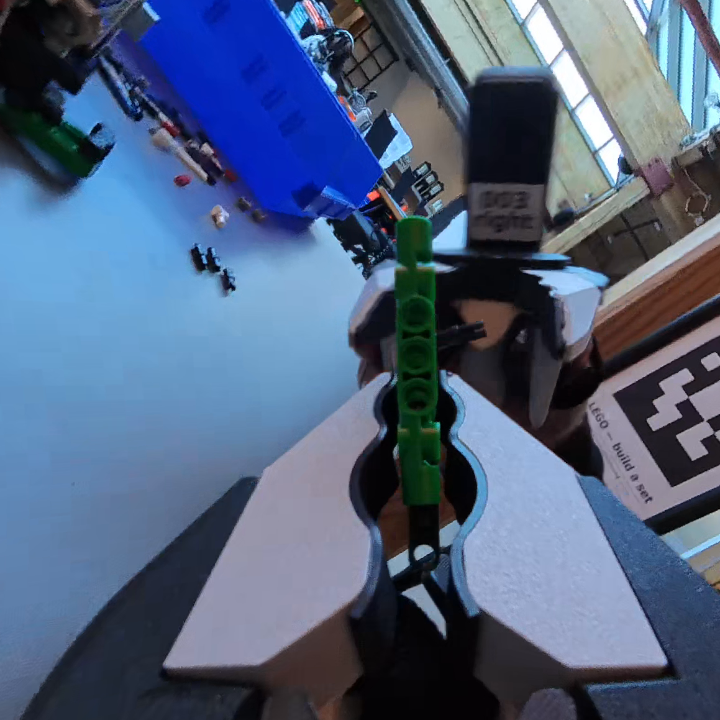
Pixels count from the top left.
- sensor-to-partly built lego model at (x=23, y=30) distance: 8.4 inches
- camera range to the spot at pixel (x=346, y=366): 15.8 inches
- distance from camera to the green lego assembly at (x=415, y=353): 3.9 inches
